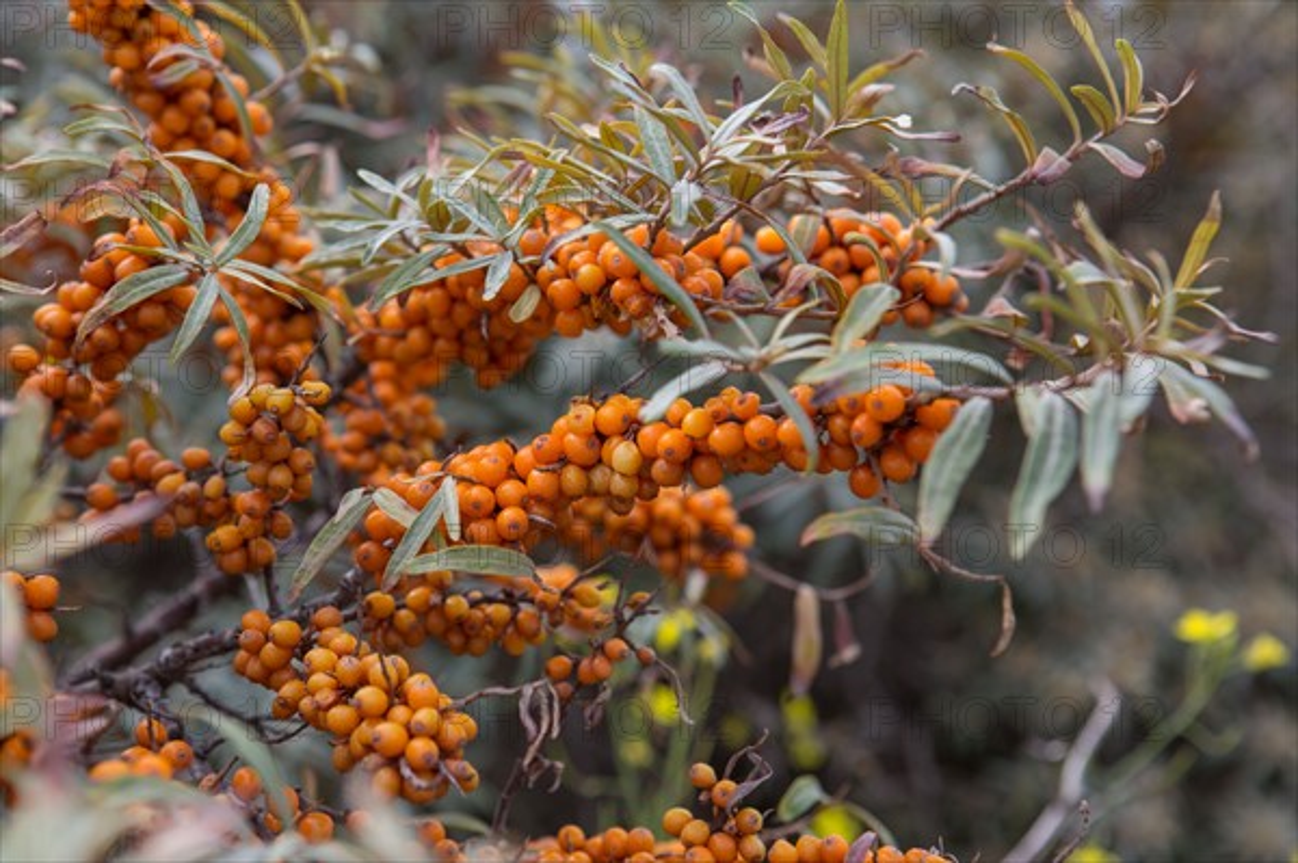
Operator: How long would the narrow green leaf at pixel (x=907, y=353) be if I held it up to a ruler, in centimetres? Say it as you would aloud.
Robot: four centimetres
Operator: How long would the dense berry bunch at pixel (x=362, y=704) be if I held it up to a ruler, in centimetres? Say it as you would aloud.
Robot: six centimetres
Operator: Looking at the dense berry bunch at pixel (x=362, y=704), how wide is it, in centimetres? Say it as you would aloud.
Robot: three centimetres
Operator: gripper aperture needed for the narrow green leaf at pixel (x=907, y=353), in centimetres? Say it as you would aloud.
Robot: one centimetre
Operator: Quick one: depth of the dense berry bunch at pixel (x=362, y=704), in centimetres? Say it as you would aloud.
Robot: forty centimetres
